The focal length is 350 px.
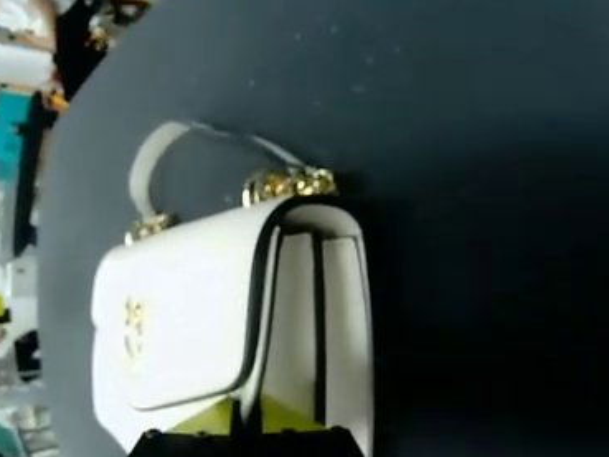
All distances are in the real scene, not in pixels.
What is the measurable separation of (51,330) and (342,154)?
595 millimetres

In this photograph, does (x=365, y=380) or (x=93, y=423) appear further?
(x=93, y=423)

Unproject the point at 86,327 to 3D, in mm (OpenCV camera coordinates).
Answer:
(-263, 118, 355)

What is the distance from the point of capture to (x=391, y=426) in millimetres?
133

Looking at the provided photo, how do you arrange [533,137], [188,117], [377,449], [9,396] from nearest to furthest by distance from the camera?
[533,137] → [377,449] → [188,117] → [9,396]

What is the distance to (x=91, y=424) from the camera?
0.347 metres

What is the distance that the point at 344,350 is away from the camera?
0.125 m

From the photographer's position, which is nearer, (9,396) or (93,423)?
(93,423)

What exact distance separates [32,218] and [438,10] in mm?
1436

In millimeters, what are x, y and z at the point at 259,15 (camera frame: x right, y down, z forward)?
(-25, -151, 214)

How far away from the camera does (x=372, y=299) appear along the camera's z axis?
149 millimetres

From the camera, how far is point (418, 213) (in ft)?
0.460

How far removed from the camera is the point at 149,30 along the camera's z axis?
1.085ft

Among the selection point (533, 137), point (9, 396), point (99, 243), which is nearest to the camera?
point (533, 137)

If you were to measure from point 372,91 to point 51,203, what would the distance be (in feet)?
2.009

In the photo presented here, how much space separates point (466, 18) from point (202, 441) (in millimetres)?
190

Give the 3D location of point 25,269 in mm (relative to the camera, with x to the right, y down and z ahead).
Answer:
(-2109, 269, 2047)

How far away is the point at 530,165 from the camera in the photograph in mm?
113

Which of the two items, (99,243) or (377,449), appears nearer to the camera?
(377,449)

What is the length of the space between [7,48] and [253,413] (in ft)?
12.069

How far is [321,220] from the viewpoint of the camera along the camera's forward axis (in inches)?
5.15

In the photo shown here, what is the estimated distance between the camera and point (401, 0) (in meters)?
0.150

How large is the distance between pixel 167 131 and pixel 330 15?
0.519 feet
